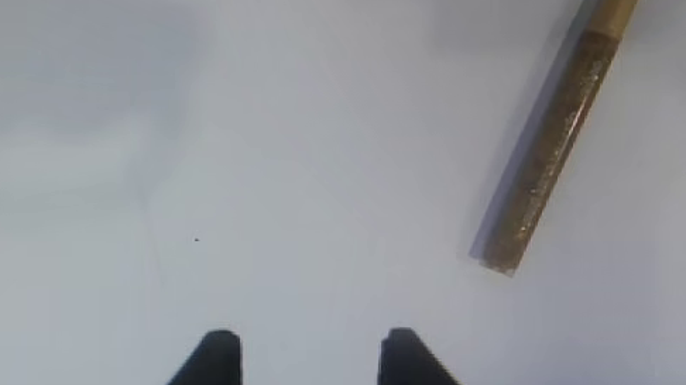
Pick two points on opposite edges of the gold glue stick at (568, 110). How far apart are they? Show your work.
Physical span ≈ 1.4 cm
Endpoints: (550, 102), (584, 118)
Span in the image = √((584 - 550)² + (118 - 102)²) = 38 px
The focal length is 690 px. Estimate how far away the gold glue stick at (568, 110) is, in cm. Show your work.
Depth = focal length · physical span / span in the image = 690 · 1.4 / 38 = 25.4 cm
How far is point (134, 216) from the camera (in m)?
0.264
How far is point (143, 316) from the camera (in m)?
0.271
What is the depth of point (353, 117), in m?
0.267
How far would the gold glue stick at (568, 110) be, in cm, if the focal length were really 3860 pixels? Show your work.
Depth = focal length · physical span / span in the image = 3860 · 1.4 / 38 = 142.2 cm
